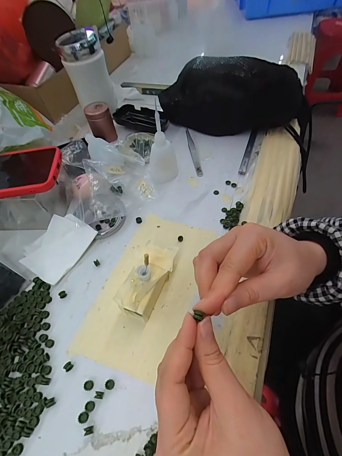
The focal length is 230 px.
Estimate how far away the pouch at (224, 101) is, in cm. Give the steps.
Opposite edges: (157, 95), (304, 95)
Actual size parallel to the image plane ≈ 27.0 cm
Size in pixels = 304 - 157 = 147 px
Distance = focal length × actual size / size in pixels = 230 × 27.0 / 147 = 42.2 cm
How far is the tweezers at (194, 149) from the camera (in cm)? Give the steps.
Opposite edges: (186, 128), (201, 176)
Actual size parallel to the image plane ≈ 9.2 cm
Size in pixels = √((201 - 186)² + (176 - 128)²) = 50 px
Distance = focal length × actual size / size in pixels = 230 × 9.2 / 50 = 42.3 cm
